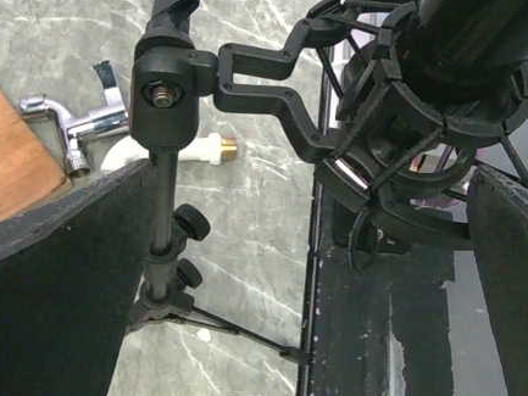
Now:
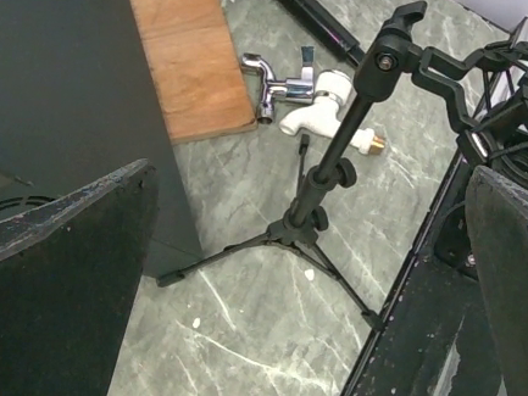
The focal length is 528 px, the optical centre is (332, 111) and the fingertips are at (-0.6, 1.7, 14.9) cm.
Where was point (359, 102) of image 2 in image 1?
[158, 157]
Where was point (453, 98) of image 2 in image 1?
[286, 112]
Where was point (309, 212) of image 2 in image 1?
[169, 281]
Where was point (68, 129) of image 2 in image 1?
out of view
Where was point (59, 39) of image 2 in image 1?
out of view
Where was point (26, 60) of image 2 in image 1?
out of view
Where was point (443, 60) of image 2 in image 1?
[252, 57]
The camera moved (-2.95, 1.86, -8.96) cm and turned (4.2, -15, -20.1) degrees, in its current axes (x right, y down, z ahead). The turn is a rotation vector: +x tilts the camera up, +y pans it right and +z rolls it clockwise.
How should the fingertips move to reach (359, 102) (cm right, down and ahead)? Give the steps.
In image 1: (158, 157)
Lens distortion: small
With the camera's turn undone = (158, 157) rotated by (-4.2, 15, 20.1) degrees = (288, 156)
Shift in x = 288 - 359 = -71 px
Pixels from centre = 288 - 332 = -44 px
Depth = (focal length * move right - pixels from centre * move ahead) / shift = (528 * (-2.95) - (-44) * (-8.96)) / (-71) = (-1557.6 - 394.24) / (-71) = -1951.84 / (-71) = 27.5 cm
Right of the camera = (x - centre x) * depth / focal length = (359 - 332) * 27.5 / 528 = 1.4 cm
Down from the camera = (y - centre y) * depth / focal length = (102 - 111) * 27.5 / 528 = -0.5 cm
From the fingertips = (right, down, depth) - fingertips = (1.4, -0.5, 27.5) - (-0.6, 1.7, 14.9) = (2.0, -2.2, 12.6) cm
Is that point where the fingertips would close? no
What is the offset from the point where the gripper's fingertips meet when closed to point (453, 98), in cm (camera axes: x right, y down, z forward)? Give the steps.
In image 1: (286, 112)
Lens distortion: small
With the camera's turn undone = (286, 112) rotated by (-4.2, 15, 20.1) degrees = (418, 159)
Shift in y = 159 - 98 = 61 px
Pixels from centre = 159 - 111 = 48 px
Depth = (focal length * move down - pixels from centre * move ahead) / shift = (528 * 1.86 - 48 * (-8.96)) / 61 = (982.08 - (-430.08)) / 61 = 1412.16 / 61 = 23.2 cm
Right of the camera = (x - centre x) * depth / focal length = (453 - 332) * 23.2 / 528 = 5.3 cm
Down from the camera = (y - centre y) * depth / focal length = (98 - 111) * 23.2 / 528 = -0.6 cm
From the fingertips = (right, down, depth) - fingertips = (5.3, -0.6, 23.2) - (-0.6, 1.7, 14.9) = (5.9, -2.3, 8.3) cm
Is that point where the fingertips would close? no
